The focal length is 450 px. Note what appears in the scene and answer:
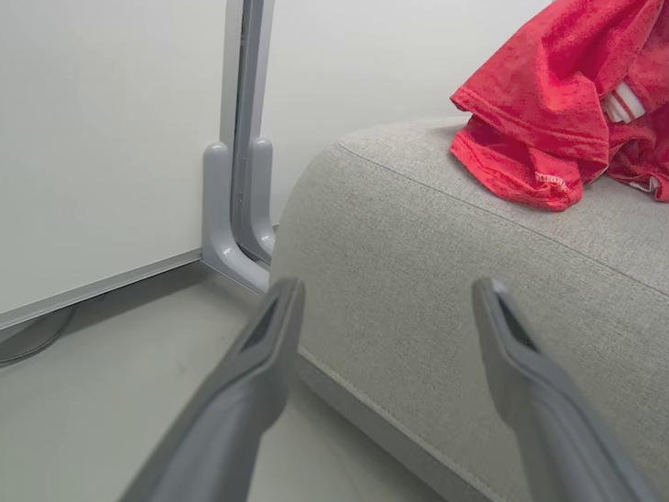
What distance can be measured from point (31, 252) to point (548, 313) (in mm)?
532

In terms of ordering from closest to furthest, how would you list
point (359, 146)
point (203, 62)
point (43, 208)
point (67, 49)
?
1. point (359, 146)
2. point (67, 49)
3. point (43, 208)
4. point (203, 62)

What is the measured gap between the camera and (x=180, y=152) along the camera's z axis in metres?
0.613

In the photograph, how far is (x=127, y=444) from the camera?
49.9 centimetres

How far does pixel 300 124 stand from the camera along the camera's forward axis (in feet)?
2.475

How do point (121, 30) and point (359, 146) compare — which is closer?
point (359, 146)

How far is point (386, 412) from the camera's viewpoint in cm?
41.4

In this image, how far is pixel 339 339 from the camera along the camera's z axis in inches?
17.04

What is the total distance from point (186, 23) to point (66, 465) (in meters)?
0.490

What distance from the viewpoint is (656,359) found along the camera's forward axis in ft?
0.811

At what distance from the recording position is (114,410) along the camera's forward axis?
53.3 cm

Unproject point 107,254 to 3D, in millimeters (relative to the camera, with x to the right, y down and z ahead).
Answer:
(-281, 4, 599)

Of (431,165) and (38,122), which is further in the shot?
(38,122)

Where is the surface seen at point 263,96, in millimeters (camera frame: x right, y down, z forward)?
(-101, -226, 673)

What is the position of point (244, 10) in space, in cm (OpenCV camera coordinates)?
(-11.4, -30.8, 59.1)

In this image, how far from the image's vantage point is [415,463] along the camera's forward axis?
424 mm

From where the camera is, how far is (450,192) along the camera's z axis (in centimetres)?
35.0

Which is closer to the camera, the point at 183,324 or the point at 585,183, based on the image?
the point at 585,183

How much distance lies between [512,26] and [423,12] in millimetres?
441

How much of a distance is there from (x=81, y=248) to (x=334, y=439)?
14.78 inches

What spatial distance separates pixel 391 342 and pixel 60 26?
16.78 inches

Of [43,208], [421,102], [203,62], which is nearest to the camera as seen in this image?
[43,208]

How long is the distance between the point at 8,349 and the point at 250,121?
42.0 cm
